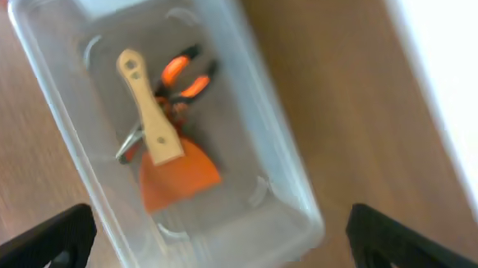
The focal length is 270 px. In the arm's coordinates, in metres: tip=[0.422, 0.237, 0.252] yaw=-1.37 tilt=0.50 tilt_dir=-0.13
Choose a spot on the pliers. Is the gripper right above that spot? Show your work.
Pliers: pixel (175, 70)
Where the gripper would land: (186, 155)
Error right in the image ≈ -0.015 m
Error up in the image ≈ 0.108 m
Image right, in the arm's axes = (cos(yaw), sin(yaw)) = (cos(-1.37), sin(-1.37)) = (0.199, -0.980)
Image up, in the arm's axes = (-sin(yaw), cos(yaw)) = (0.980, 0.199)
Move = error right × image right + error up × image up = -0.015 × (0.199, -0.980) + 0.108 × (0.980, 0.199) = (0.103, 0.036) m
New position = tip + move = (0.422, 0.237) + (0.103, 0.036) = (0.525, 0.273) m
Distance to move = √(0.103² + 0.036²) = 0.109 m
Lined up (within 0.02 m)? 0.109 ≥ 0.02, so no
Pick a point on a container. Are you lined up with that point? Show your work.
Container: pixel (282, 148)
Where the gripper would land: (186, 155)
Error right in the image ≈ 0.136 m
Error up in the image ≈ 0.005 m
Image right, in the arm's axes = (cos(yaw), sin(yaw)) = (cos(-1.37), sin(-1.37)) = (0.199, -0.980)
Image up, in the arm's axes = (-sin(yaw), cos(yaw)) = (0.980, 0.199)
Move = error right × image right + error up × image up = 0.136 × (0.199, -0.980) + 0.005 × (0.980, 0.199) = (0.032, -0.132) m
New position = tip + move = (0.422, 0.237) + (0.032, -0.132) = (0.454, 0.105) m
Distance to move = √(0.032² + (-0.132)²) = 0.136 m
Lined up (within 0.02 m)? 0.136 ≥ 0.02, so no
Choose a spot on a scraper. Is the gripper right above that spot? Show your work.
Scraper: pixel (149, 108)
Where the gripper would land: (186, 155)
Error right in the image ≈ -0.045 m
Error up in the image ≈ 0.055 m
Image right, in the arm's axes = (cos(yaw), sin(yaw)) = (cos(-1.37), sin(-1.37)) = (0.199, -0.980)
Image up, in the arm's axes = (-sin(yaw), cos(yaw)) = (0.980, 0.199)
Move = error right × image right + error up × image up = -0.045 × (0.199, -0.980) + 0.055 × (0.980, 0.199) = (0.045, 0.055) m
New position = tip + move = (0.422, 0.237) + (0.045, 0.055) = (0.467, 0.292) m
Distance to move = √(0.045² + 0.055²) = 0.071 m
Lined up (within 0.02 m)? 0.071 ≥ 0.02, so no
